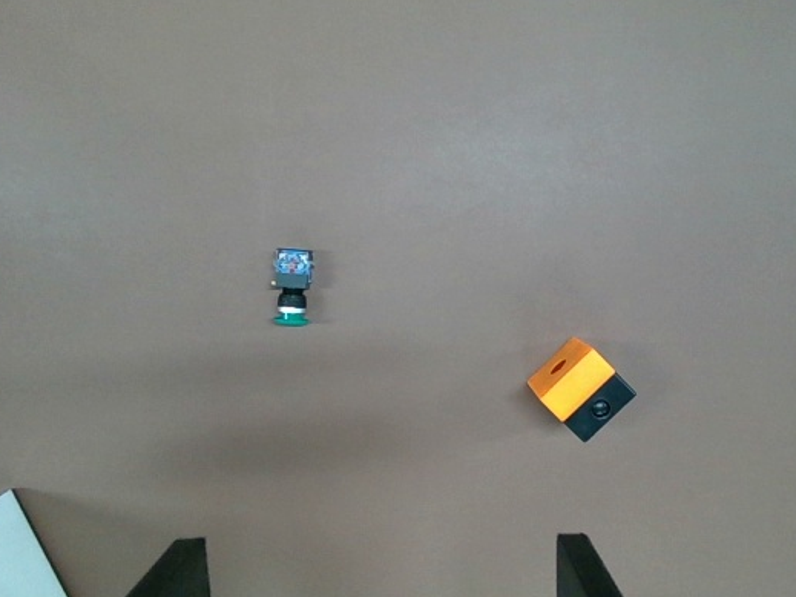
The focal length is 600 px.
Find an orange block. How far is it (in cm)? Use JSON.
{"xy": [577, 372], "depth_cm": 57.1}
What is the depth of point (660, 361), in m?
0.65
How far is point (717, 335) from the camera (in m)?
0.64
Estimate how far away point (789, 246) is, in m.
0.63
